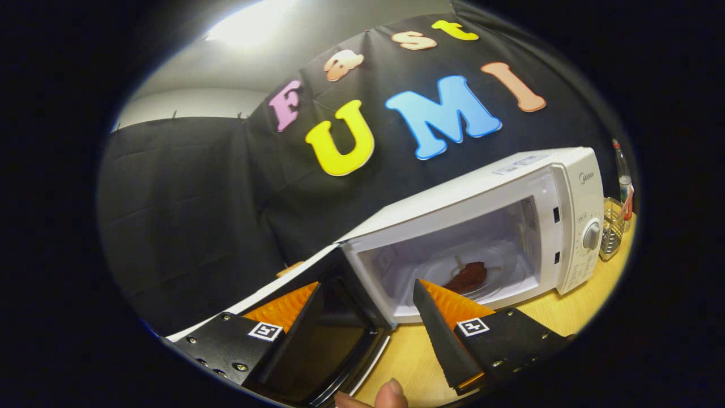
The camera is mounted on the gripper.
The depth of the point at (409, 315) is 0.253 m.
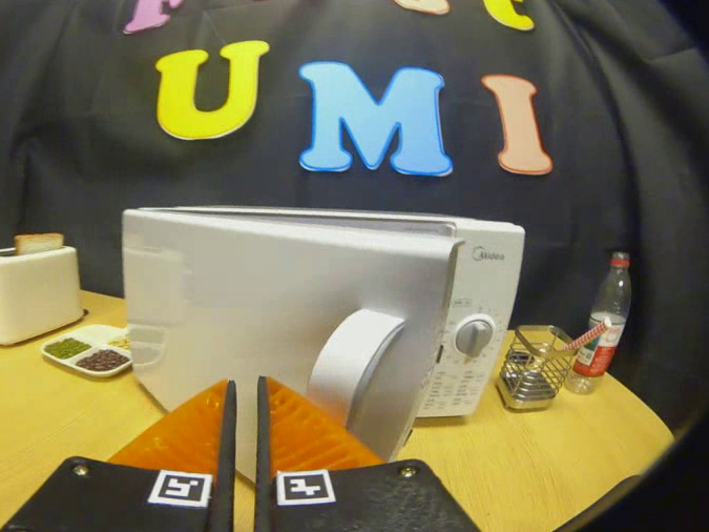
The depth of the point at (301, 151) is 0.704 m.
